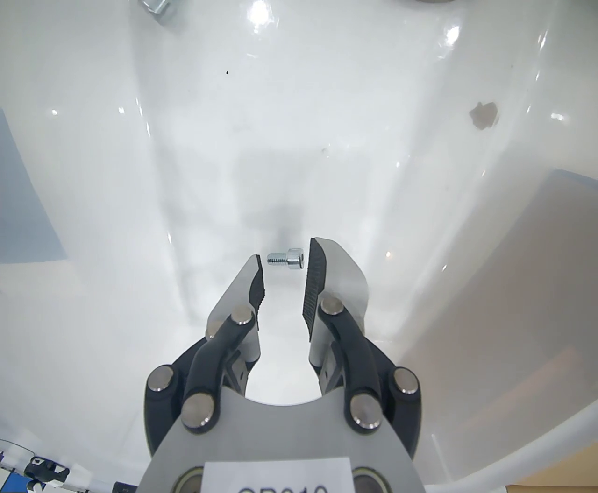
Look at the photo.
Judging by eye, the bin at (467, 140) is 11.2 centimetres from the camera.
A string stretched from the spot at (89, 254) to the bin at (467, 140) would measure 24.0 centimetres.
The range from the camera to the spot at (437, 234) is 13.8 centimetres.
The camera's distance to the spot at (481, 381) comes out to 11.8 centimetres.
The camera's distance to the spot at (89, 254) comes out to 15.1 centimetres.
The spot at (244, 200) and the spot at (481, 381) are 16.7 centimetres apart.
